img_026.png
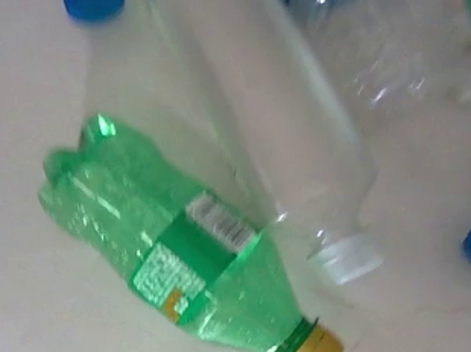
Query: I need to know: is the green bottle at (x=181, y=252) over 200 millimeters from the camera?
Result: yep
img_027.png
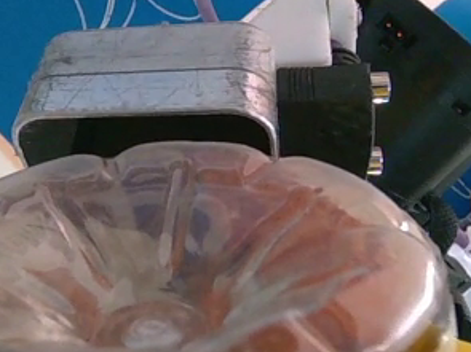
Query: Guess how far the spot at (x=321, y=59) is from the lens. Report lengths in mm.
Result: Depth: 104 millimeters.
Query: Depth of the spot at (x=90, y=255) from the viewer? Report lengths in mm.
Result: Estimated at 73 millimeters.
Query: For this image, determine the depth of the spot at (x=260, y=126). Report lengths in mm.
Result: 94 millimeters.
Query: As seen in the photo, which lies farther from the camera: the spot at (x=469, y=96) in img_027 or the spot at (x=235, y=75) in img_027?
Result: The spot at (x=469, y=96) in img_027 is deeper.
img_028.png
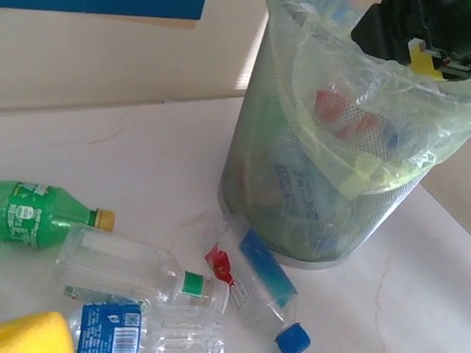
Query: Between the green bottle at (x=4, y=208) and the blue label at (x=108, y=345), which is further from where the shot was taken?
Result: The green bottle is farther.
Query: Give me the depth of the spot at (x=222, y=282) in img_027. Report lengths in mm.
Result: 69 millimeters, roughly.
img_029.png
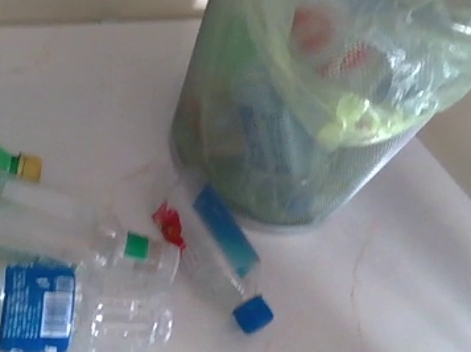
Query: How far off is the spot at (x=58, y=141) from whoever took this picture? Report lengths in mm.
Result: Maybe 516 millimeters.
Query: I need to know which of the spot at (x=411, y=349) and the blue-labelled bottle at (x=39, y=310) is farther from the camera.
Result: The spot at (x=411, y=349) is more distant.
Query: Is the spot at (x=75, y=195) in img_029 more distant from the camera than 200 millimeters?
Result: yep
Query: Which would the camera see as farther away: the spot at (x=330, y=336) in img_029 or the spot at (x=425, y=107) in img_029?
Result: The spot at (x=330, y=336) in img_029, by depth.
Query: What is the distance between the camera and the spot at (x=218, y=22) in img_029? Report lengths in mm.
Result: Its depth is about 436 millimeters.
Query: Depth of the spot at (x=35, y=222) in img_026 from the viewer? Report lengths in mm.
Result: I'd estimate 321 millimeters.
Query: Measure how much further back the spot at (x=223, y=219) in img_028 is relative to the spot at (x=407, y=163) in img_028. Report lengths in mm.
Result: 163 millimeters, approximately.
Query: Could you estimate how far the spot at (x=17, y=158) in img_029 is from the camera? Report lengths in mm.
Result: Its depth is about 432 millimeters.
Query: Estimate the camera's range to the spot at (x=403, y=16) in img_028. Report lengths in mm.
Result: It's 364 millimeters away.
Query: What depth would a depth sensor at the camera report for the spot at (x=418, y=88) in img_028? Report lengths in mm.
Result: The depth is 317 millimeters.
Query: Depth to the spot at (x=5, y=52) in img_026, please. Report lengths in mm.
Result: Looks like 345 millimeters.
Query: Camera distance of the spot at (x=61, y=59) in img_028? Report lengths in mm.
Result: 581 millimeters or so.
